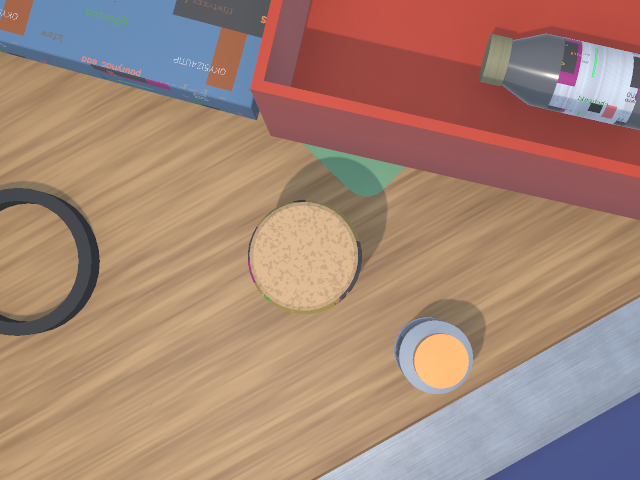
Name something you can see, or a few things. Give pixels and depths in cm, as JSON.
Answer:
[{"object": "bottle", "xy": [433, 355], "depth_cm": 60.1}]

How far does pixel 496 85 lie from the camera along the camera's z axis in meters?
0.698

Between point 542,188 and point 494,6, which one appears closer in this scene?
point 542,188

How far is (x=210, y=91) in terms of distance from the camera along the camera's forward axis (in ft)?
2.142

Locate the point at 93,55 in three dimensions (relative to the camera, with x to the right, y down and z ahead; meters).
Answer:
(-0.136, -0.111, 0.655)

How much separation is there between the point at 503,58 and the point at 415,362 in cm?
19.7

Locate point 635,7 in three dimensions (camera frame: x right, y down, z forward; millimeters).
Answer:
(202, -149, 699)

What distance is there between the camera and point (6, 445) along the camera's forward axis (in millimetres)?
698

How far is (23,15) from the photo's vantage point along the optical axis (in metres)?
0.656

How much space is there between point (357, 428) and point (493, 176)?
0.600 feet

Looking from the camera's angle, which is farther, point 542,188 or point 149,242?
point 149,242

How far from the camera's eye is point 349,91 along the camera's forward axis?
699 mm

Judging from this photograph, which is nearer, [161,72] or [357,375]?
[161,72]

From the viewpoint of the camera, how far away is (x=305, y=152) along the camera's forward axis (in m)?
0.702

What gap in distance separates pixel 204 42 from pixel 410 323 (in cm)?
21.4

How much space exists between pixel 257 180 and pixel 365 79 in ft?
0.312

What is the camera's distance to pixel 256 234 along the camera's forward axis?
564mm

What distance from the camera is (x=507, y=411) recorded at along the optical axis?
1.418 meters
